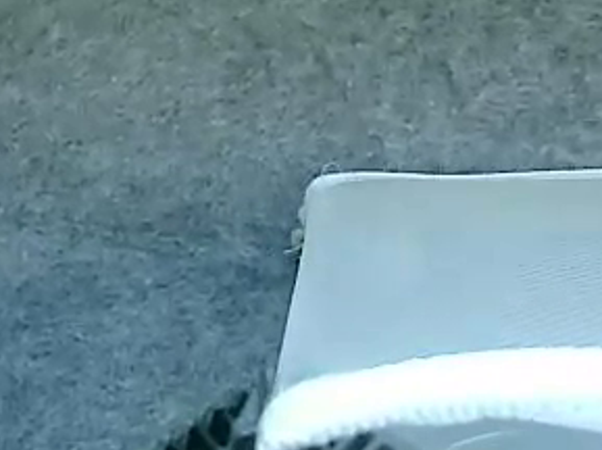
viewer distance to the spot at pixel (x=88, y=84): 35.4 centimeters.
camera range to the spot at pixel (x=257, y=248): 31.2 centimeters.
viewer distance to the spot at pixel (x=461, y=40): 34.5 centimeters.
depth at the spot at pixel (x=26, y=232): 32.6 centimeters.
